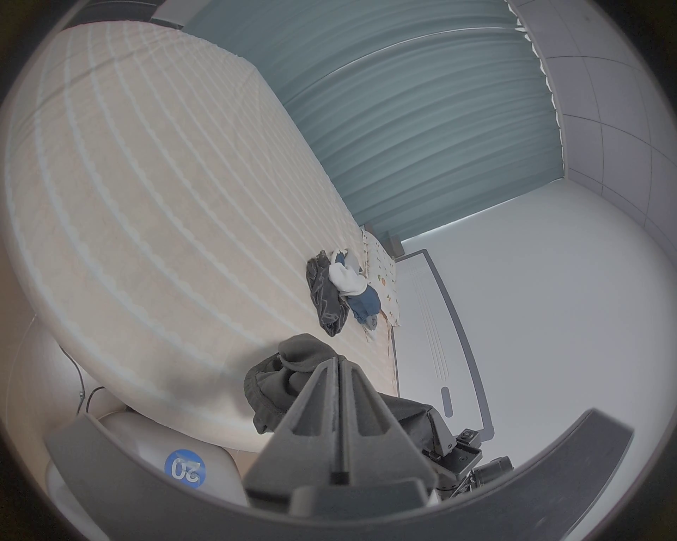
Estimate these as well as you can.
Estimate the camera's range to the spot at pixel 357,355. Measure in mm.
663 mm from the camera.

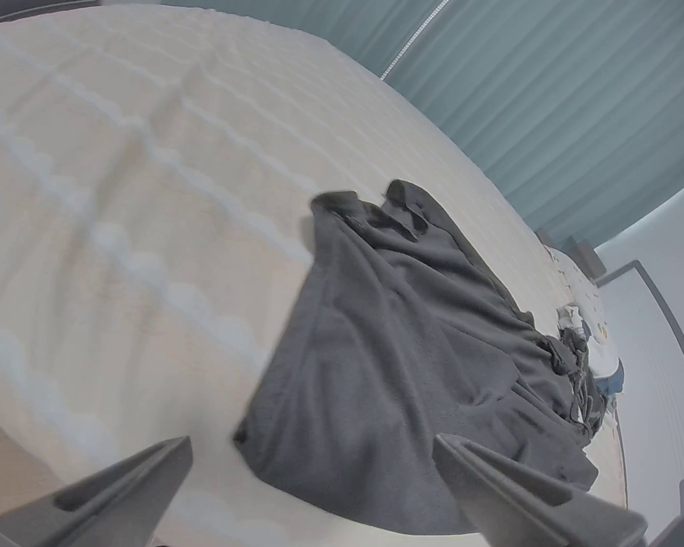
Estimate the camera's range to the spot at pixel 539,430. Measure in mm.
247 mm from the camera.

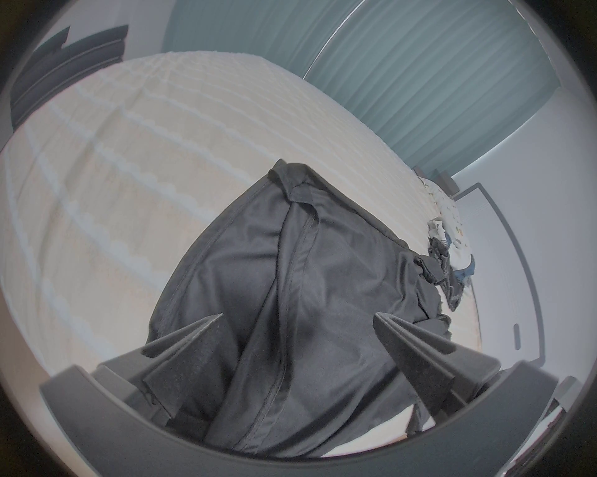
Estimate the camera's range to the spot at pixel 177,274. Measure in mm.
111 mm from the camera.

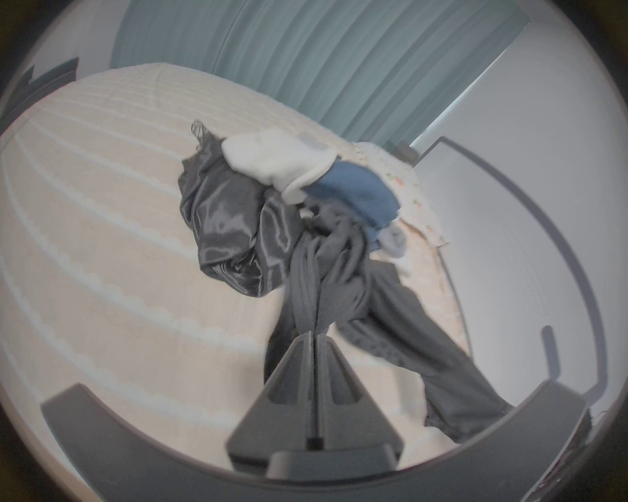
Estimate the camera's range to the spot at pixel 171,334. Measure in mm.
118 mm from the camera.

